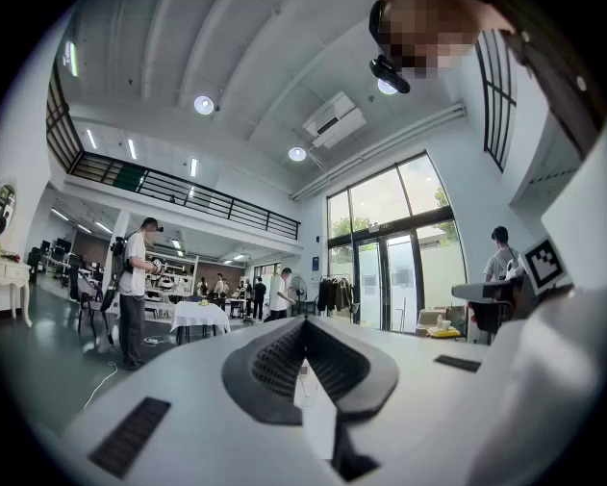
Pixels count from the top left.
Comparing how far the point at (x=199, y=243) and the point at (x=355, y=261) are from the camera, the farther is the point at (x=199, y=243).
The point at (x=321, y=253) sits 4.62 m from the camera.
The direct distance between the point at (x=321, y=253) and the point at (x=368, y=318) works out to 2.33 m.
